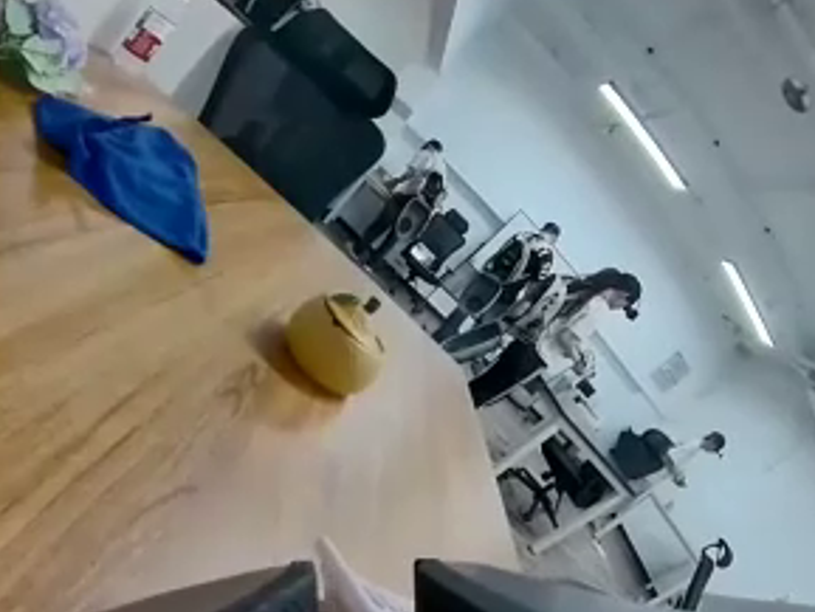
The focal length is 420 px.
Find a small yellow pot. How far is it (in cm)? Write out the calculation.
Location: (336, 342)
Edges: (329, 294), (342, 395)
Apparent span = √((342 − 329)² + (395 − 294)²) = 102 px
Physical span ≈ 9.0 cm
Depth = focal length × physical span ÷ apparent span = 420 × 9.0 ÷ 102 = 37.1 cm
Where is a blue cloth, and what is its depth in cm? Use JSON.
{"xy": [142, 176], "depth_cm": 36.6}
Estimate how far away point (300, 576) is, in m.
0.090
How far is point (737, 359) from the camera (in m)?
4.614
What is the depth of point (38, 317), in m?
0.200
